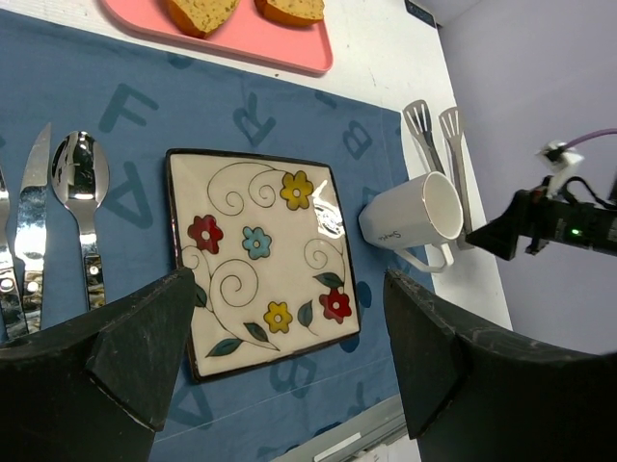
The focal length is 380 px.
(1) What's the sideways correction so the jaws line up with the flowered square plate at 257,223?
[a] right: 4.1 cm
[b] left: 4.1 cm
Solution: [b] left: 4.1 cm
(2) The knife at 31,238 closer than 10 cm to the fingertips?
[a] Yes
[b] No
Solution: [b] No
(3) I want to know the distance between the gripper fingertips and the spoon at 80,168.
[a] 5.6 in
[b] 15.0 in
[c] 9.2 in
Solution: [c] 9.2 in
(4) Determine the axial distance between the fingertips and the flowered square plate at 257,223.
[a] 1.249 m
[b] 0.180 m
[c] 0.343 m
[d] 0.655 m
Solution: [b] 0.180 m
